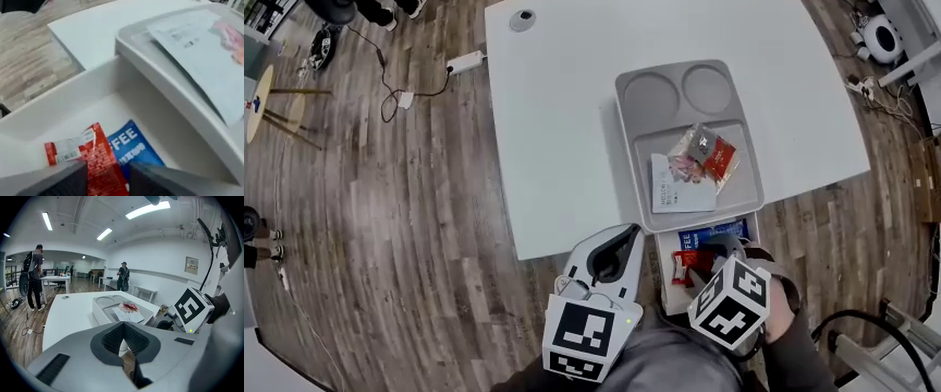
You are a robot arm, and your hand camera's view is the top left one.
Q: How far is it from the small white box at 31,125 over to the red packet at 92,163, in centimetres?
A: Roughly 5.8 centimetres
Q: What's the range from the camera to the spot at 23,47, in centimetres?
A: Roughly 124.6 centimetres
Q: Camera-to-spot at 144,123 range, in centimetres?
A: Roughly 11.6 centimetres
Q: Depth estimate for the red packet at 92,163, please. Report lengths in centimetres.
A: Roughly 9.7 centimetres
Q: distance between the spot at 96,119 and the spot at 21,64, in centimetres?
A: Roughly 148.8 centimetres
